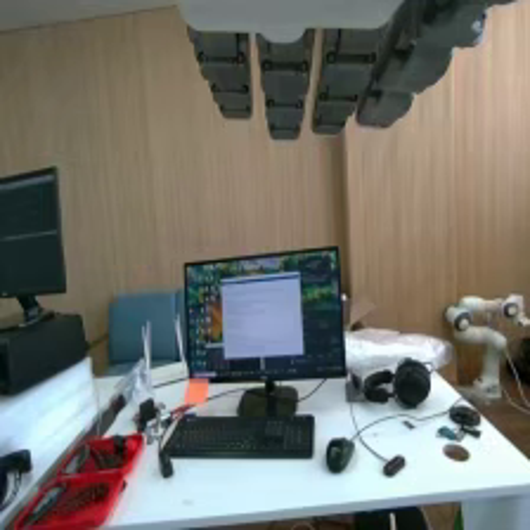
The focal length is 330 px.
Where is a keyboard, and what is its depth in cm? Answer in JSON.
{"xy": [240, 436], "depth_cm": 97.2}
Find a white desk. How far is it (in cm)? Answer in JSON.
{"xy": [225, 498], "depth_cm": 78.7}
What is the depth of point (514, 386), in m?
2.658
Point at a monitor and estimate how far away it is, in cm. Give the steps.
Pixel: (263, 313)
Edge pixels: (188, 325), (342, 318)
Apparent size = sqrt((342 - 188)^2 + (325 - 318)^2) = 154 px
Physical size ≈ 53.8 cm
Depth = focal length * physical size / apparent size = 330 * 53.8 / 154 = 115.3 cm
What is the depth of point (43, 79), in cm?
274.4
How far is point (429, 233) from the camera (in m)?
2.574
